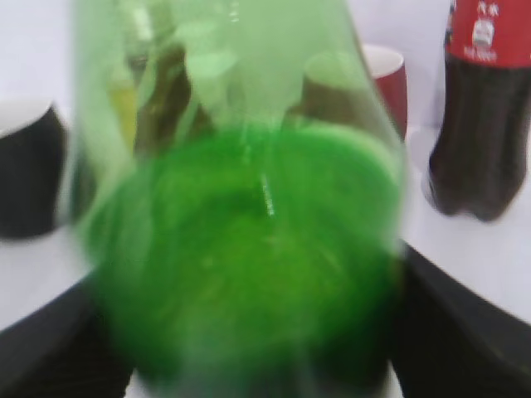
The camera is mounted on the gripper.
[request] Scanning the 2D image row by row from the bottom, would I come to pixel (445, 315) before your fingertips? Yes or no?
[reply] Yes.
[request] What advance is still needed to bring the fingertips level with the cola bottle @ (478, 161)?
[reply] I'd say 134 mm.
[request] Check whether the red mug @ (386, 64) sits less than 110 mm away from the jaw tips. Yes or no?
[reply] no
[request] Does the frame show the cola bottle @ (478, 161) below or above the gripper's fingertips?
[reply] In the frame, the cola bottle @ (478, 161) is above the gripper's fingertips.
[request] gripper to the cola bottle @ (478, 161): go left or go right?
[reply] It's right for the cola bottle @ (478, 161).
